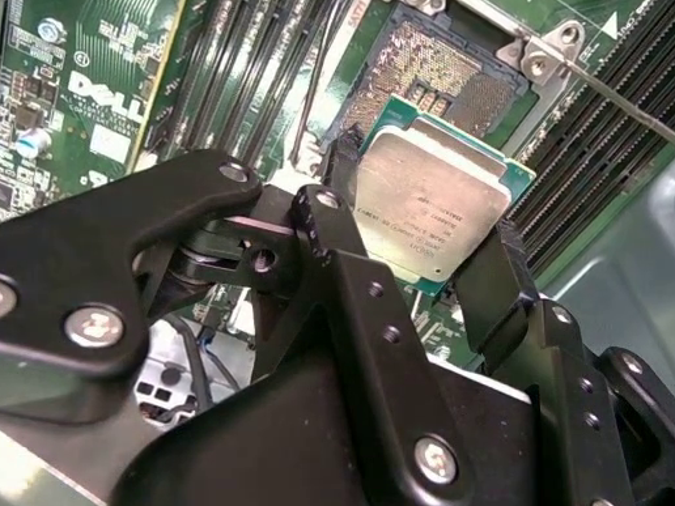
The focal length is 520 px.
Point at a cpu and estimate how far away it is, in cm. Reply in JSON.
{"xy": [434, 205], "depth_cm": 14.7}
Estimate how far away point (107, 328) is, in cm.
6.1
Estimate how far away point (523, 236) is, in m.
0.21
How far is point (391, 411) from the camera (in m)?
0.07
